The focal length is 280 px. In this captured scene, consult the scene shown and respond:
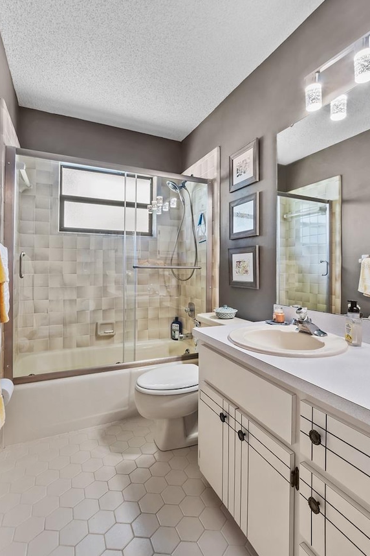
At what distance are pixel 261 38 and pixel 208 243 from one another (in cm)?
147

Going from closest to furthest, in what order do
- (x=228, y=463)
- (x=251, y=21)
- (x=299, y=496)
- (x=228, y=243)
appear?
(x=299, y=496)
(x=228, y=463)
(x=251, y=21)
(x=228, y=243)

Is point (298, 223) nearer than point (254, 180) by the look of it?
Yes

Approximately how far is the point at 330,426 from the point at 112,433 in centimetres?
165

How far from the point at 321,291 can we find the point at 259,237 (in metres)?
0.63

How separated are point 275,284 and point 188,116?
71.3 inches

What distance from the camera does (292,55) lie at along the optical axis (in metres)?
1.56

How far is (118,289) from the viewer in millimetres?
2472

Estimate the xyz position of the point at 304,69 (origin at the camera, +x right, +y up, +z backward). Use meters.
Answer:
(0.67, 1.17, -1.49)

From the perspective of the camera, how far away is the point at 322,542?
2.55 ft

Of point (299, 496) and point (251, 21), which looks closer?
point (299, 496)

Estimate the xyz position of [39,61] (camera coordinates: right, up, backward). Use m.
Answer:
(-1.00, 1.49, -1.85)

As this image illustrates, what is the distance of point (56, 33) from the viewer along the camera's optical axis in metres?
1.60

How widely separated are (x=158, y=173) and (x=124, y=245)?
2.29 feet

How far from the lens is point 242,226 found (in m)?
2.04

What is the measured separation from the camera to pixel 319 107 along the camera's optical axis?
1375 millimetres

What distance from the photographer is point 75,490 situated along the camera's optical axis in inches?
57.8

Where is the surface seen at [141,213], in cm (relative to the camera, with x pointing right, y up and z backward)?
(-38, 58, -245)

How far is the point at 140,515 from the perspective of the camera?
1316mm

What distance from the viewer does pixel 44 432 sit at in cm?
192

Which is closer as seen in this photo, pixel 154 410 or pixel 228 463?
pixel 228 463

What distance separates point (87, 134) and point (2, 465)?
2.66 metres

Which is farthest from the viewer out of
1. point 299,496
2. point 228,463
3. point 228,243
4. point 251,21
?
point 228,243
